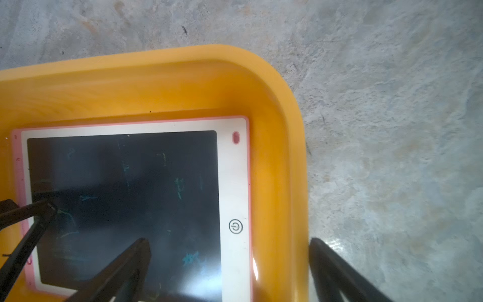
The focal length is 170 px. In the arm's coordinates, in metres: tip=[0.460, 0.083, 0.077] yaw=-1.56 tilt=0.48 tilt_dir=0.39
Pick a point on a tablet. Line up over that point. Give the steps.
Tablet: at (155, 180)
Going straight down, the gripper lands at: (245, 211)
Error right in the picture ≈ -0.087 m
Error up in the picture ≈ 0.023 m
Picture right, in the arm's axes = (cos(yaw), sin(yaw)) = (cos(-1.56), sin(-1.56)) = (0.011, -1.000)
Picture up, in the arm's axes = (-sin(yaw), cos(yaw)) = (1.000, 0.011)
Move = error right × picture right + error up × picture up = -0.087 × (0.011, -1.000) + 0.023 × (1.000, 0.011) = (0.022, 0.087) m
New position = tip + move = (0.460, 0.083) + (0.022, 0.087) = (0.482, 0.170) m
Distance to move = √(0.022² + 0.087²) = 0.090 m
Lined up before moving (within 0.02 m)? 0.090 ≥ 0.02, so no
